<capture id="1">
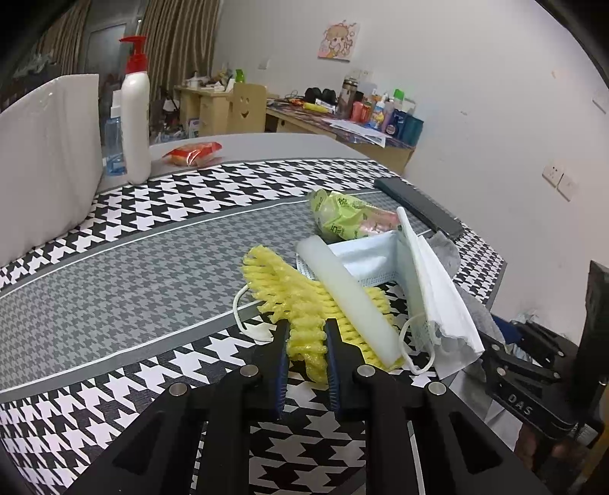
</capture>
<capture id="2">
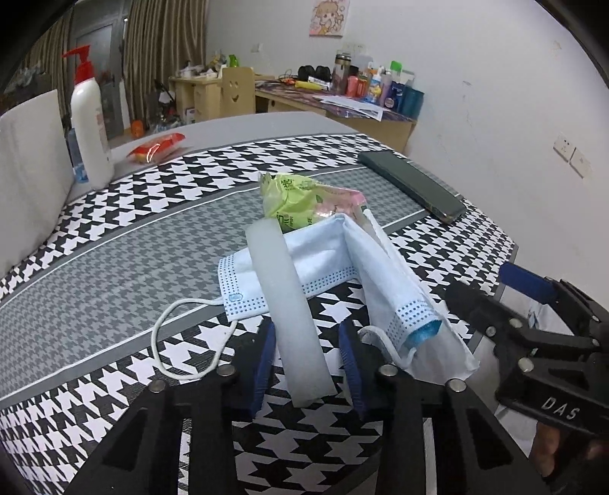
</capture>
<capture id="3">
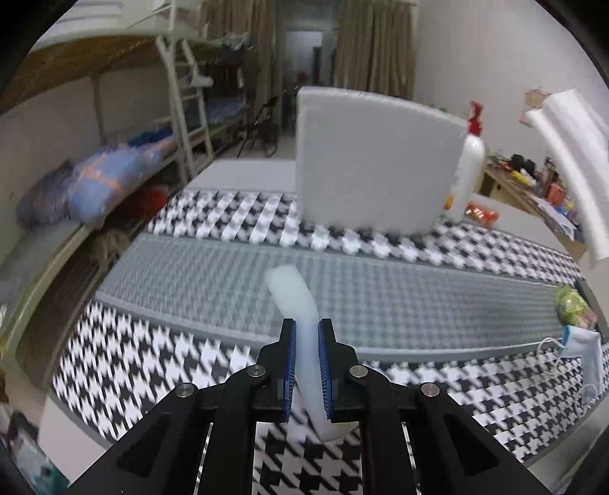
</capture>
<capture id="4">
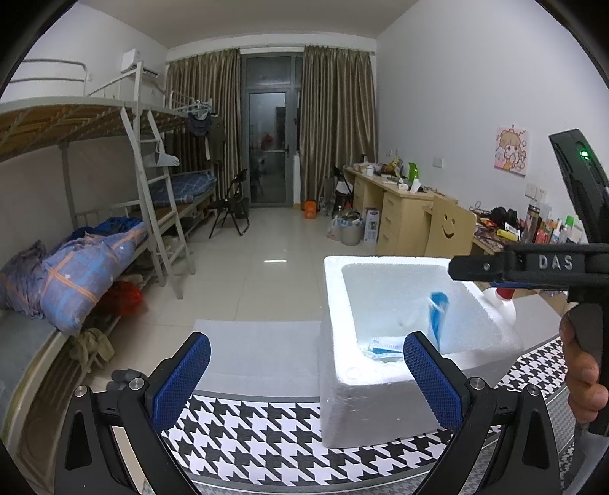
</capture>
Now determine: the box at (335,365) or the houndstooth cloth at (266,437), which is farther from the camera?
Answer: Farther: the houndstooth cloth
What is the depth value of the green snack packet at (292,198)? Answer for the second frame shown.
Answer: It's about 150 millimetres away.
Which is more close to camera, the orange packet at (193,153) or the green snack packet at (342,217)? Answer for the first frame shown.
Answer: The green snack packet, I think.
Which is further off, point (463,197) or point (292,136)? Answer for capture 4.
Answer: The more distant is point (292,136).
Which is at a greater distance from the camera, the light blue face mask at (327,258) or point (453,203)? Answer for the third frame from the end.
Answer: Point (453,203), it's more distant.
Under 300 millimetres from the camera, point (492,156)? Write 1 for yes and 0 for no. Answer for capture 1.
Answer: 0
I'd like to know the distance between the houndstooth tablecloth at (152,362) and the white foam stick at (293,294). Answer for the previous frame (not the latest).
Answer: They're about 131 millimetres apart.
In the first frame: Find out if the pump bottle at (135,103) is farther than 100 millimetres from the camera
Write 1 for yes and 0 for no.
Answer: 1
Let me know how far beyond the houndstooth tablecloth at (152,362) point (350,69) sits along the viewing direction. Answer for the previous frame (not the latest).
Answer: Point (350,69) is 2348 millimetres farther back.
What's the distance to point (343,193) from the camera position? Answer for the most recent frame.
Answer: It's about 2891 millimetres away.
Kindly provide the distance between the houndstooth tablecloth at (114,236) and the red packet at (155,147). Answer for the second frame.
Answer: Around 151 millimetres.
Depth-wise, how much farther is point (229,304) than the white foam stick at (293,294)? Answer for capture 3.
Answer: Close to 57 millimetres.
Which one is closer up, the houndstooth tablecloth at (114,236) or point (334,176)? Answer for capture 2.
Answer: The houndstooth tablecloth at (114,236) is closer to the camera.
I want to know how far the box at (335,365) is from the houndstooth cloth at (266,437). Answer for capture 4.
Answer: About 172 millimetres.
